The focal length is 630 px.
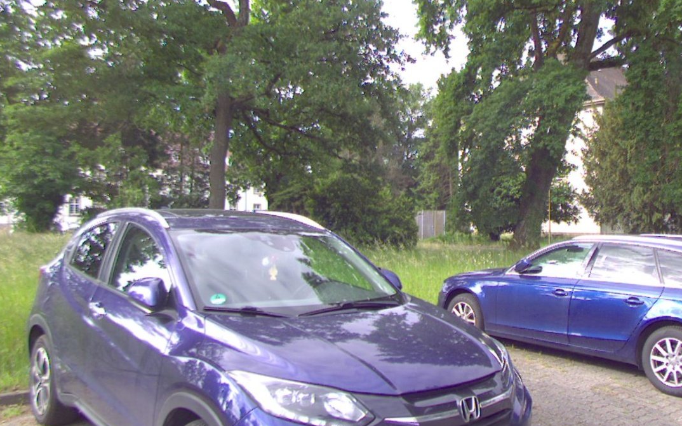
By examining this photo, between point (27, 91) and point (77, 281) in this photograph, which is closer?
point (77, 281)

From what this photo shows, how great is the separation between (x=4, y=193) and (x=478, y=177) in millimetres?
34791

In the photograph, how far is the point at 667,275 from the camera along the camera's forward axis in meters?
5.78

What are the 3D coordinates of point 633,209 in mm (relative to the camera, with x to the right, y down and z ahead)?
(19086, -248, 39163)

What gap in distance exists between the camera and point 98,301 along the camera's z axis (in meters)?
4.05

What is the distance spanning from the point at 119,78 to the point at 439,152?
1464 centimetres

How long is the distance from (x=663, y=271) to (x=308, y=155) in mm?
24257

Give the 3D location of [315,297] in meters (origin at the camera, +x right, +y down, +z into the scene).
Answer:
(-0.13, 0.45, 3.47)

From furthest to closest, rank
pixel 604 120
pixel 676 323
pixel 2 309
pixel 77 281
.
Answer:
pixel 604 120, pixel 2 309, pixel 676 323, pixel 77 281

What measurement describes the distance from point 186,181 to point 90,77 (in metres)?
23.0

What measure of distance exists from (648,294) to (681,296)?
0.33 metres

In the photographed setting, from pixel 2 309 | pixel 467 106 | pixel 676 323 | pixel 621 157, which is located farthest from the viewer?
pixel 621 157

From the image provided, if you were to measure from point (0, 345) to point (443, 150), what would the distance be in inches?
1005

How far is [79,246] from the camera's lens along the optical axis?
16.2 ft

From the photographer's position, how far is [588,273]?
6.51m

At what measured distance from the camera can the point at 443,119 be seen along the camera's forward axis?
3029 centimetres

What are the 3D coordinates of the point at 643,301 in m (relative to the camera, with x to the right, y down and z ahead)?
(2.96, 0.83, 5.83)

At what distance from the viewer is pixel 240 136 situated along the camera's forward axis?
29.4m

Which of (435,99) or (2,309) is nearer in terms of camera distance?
(2,309)

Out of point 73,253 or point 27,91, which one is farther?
point 27,91

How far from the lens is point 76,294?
4313mm

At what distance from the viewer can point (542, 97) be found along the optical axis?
20586 millimetres

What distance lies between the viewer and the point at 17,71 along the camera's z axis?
44.0 meters
